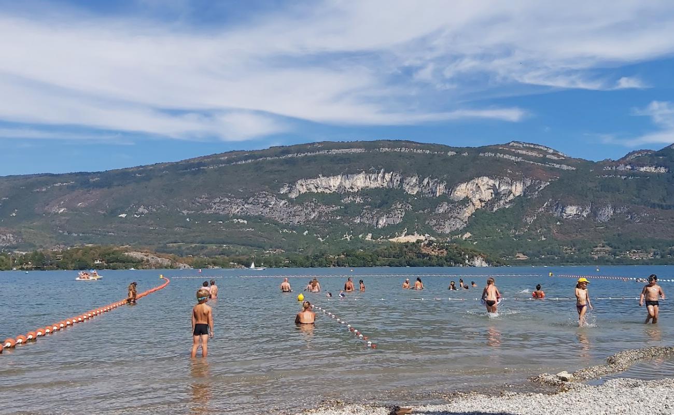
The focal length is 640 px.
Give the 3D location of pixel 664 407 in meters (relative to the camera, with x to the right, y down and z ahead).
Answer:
(6.23, 3.80, 12.26)

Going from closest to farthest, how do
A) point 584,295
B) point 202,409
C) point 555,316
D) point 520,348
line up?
point 202,409
point 520,348
point 584,295
point 555,316

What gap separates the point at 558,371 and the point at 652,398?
169 inches

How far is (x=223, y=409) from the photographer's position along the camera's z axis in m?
13.7

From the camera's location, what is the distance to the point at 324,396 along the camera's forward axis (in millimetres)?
14836

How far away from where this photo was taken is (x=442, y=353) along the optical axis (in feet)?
66.8

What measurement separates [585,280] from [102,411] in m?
20.0

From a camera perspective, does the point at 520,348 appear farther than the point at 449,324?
No

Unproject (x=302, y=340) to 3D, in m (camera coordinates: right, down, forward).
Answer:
(-1.27, 4.88, 23.75)

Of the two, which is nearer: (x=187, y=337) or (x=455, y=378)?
(x=455, y=378)

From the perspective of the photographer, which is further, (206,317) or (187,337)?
(187,337)

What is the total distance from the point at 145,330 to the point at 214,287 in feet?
66.3

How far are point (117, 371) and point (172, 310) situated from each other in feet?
70.7

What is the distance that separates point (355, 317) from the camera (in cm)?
3275

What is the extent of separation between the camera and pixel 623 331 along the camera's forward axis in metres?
25.8

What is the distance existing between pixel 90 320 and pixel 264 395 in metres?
21.3

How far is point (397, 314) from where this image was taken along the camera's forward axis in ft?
115

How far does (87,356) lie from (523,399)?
552 inches

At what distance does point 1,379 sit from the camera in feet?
56.3

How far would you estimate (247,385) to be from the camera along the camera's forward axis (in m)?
15.9

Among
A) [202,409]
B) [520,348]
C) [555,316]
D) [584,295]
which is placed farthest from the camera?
[555,316]

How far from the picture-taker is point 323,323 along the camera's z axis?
2936 cm

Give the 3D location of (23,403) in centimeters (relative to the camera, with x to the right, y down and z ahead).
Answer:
(-703, 438, 1443)
